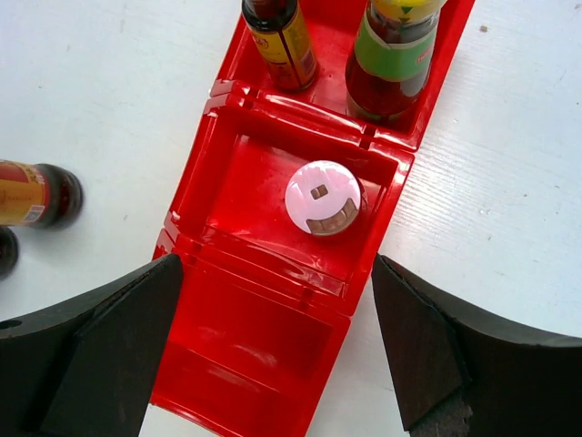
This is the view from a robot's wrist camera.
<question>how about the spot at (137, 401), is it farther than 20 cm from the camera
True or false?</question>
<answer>False</answer>
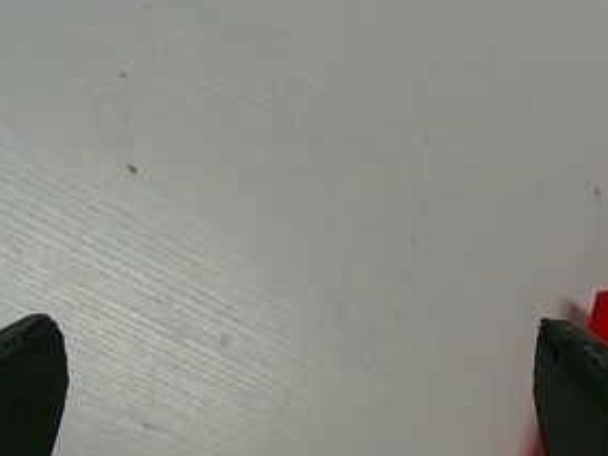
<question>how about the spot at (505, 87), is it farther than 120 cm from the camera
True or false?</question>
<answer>False</answer>
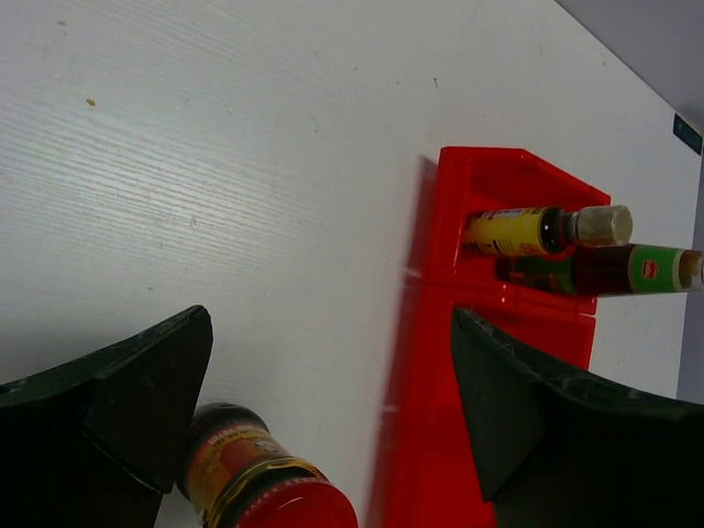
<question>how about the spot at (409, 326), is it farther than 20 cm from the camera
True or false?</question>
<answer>True</answer>
